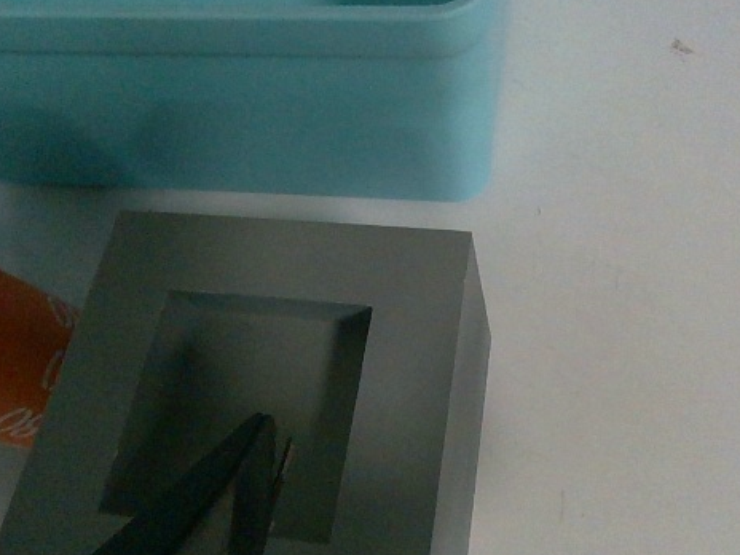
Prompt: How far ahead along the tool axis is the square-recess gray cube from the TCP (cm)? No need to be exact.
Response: About 5 cm, forward only.

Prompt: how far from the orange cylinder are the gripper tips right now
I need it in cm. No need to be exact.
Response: Approximately 14 cm.

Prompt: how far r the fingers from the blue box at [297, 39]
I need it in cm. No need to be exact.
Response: The gap is 11 cm.

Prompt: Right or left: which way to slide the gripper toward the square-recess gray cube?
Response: Going by the photo, left.

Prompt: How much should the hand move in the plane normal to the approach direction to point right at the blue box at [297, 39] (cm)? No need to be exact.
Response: It's 5 cm to the left and 4 cm up.

